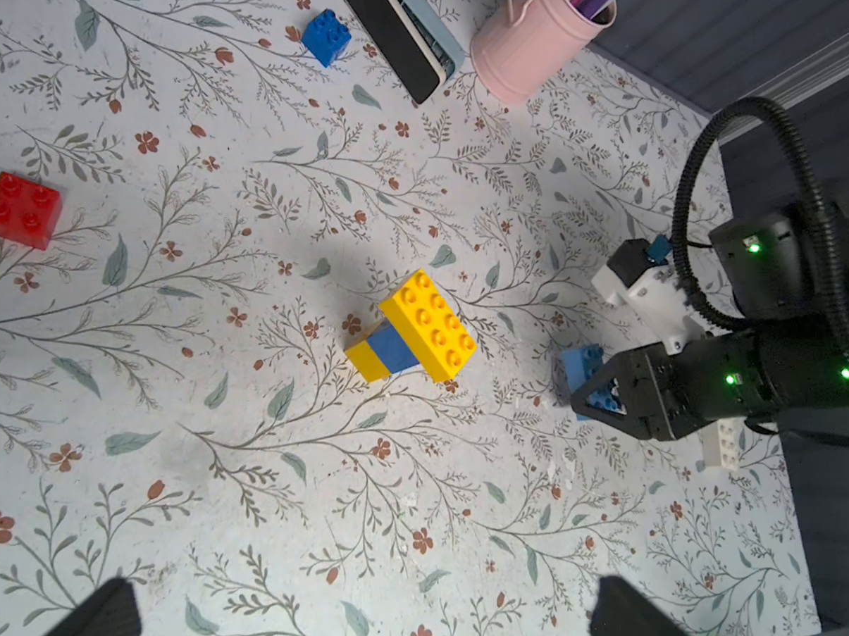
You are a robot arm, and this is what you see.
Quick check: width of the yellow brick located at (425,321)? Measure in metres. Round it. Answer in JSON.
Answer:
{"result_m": 0.04}
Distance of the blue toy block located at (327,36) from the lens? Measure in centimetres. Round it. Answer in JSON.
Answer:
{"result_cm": 42}
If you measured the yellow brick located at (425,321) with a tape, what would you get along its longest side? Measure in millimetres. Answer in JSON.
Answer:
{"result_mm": 63}
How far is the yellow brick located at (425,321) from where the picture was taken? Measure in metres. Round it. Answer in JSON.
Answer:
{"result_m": 0.30}
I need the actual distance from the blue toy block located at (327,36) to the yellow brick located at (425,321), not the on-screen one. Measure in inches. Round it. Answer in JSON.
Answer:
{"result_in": 11}
